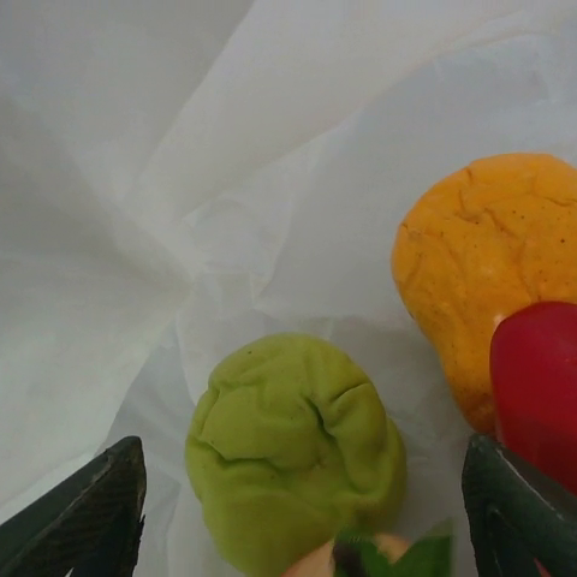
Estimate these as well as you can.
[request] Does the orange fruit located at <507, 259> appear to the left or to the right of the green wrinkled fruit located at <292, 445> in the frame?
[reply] right
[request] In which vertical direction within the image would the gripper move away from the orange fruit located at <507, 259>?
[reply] down
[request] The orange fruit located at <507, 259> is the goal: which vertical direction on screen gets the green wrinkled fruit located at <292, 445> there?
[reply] up
